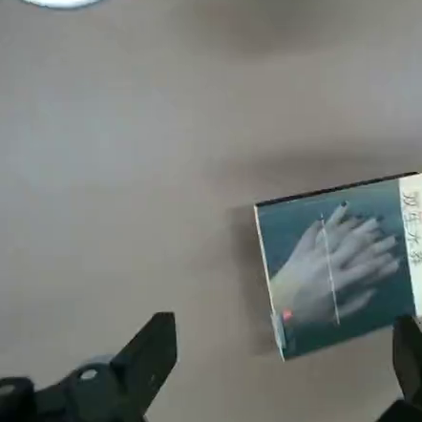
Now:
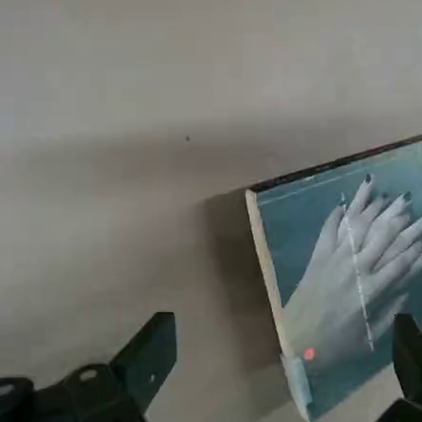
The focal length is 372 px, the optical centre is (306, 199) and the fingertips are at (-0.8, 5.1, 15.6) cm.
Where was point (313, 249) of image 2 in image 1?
[295, 247]
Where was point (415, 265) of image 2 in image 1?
[383, 271]
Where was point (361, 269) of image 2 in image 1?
[333, 266]
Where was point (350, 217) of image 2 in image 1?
[327, 229]
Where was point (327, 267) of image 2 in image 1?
[305, 260]
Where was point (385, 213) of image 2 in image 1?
[357, 229]
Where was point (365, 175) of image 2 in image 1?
[341, 201]
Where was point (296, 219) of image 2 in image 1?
[284, 226]
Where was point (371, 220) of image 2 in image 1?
[345, 232]
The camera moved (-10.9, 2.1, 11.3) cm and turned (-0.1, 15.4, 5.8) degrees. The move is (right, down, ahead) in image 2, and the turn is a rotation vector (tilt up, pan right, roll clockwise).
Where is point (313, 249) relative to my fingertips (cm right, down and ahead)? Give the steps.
In image 1: (295, 247)
Lens distortion: small
Corrected for the turn = (295, 247) rotated by (0.1, -15.4, -5.8) degrees = (197, 255)
Disparity in x = 197 - 313 = -116 px
Pixels from centre = 197 - 306 = -109 px
Depth = (focal length · move right - pixels from centre · move ahead) / disparity = (372 · (-10.9) - (-109) · 11.3) / (-116) = (-4054.8 - (-1231.7)) / (-116) = -2823.1 / (-116) = 24.3 cm
Right of the camera = (x - centre x) · depth / focal length = (313 - 306) · 24.3 / 372 = 0.5 cm
Down from the camera = (y - centre y) · depth / focal length = (249 - 199) · 24.3 / 372 = 3.3 cm
Offset = (right, down, depth) - fingertips = (0.5, 3.3, 24.3) - (-0.8, 5.1, 15.6) = (1.3, -1.8, 8.7) cm
Between the fingers? no
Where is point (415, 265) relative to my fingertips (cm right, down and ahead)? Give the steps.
In image 1: (383, 271)
Lens distortion: small
Corrected for the turn = (383, 271) rotated by (0.1, -15.4, -5.8) degrees = (289, 266)
Disparity in x = 289 - 415 = -126 px
Pixels from centre = 289 - 306 = -17 px
Depth = (focal length · move right - pixels from centre · move ahead) / disparity = (372 · (-10.9) - (-17) · 11.3) / (-126) = (-4054.8 - (-192.1)) / (-126) = -3862.7 / (-126) = 30.7 cm
Right of the camera ≈ 9.1 cm
Down from the camera ≈ 5.5 cm
Offset = (right, down, depth) - fingertips = (9.1, 5.5, 30.7) - (-0.8, 5.1, 15.6) = (9.9, 0.4, 15.1) cm
Between the fingers? no
